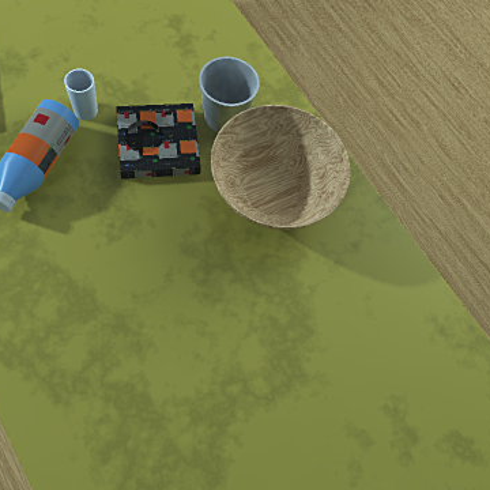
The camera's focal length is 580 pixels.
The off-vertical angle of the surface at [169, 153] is 90°.
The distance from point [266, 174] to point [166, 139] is 14.4 cm.
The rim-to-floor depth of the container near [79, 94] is 5.8 cm.
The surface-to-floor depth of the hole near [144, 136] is 1.3 cm.
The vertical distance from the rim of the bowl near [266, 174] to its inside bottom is 7.3 cm.
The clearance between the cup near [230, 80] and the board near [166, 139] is 1.3 cm.
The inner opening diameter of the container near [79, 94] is 3.4 cm.
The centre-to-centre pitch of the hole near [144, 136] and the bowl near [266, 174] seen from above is 18.8 cm.
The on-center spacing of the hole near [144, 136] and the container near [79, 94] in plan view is 9.7 cm.
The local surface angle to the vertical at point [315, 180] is 43°.
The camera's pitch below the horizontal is 66°.
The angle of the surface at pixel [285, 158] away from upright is 46°.
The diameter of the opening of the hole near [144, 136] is 5.2 cm.
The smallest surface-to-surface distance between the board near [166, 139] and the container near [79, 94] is 2.6 cm.
